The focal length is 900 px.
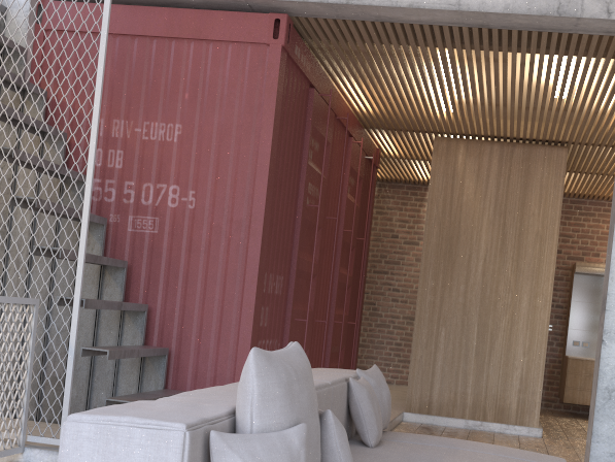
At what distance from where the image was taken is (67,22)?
7.03m

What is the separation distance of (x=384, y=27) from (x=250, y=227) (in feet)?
6.11

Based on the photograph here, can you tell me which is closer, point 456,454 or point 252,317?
point 456,454

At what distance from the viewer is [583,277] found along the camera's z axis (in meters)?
13.1

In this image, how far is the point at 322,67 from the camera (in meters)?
8.30

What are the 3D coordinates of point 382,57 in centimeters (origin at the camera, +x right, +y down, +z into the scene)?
(63, -142, 764)

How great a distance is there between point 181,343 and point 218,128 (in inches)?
62.2

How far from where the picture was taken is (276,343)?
23.9ft

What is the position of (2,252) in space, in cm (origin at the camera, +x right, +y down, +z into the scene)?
(-222, 17, 684)

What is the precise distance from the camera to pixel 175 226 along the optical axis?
6703 mm

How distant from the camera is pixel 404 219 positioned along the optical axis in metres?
14.2

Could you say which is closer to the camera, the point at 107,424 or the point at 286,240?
the point at 107,424

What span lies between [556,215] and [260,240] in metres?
4.48

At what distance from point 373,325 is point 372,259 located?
1037mm

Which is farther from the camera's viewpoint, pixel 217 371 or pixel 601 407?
pixel 217 371

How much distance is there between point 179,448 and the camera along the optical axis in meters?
2.20

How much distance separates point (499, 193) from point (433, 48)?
312cm

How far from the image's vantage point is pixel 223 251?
661 cm

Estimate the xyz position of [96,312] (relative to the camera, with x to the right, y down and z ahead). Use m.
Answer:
(-1.52, 0.60, 6.63)

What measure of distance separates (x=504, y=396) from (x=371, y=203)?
296 cm

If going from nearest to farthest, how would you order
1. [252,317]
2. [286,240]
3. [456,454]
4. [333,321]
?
[456,454]
[252,317]
[286,240]
[333,321]

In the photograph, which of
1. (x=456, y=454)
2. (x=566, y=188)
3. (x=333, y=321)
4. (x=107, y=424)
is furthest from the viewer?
(x=566, y=188)

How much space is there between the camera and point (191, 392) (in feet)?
10.1
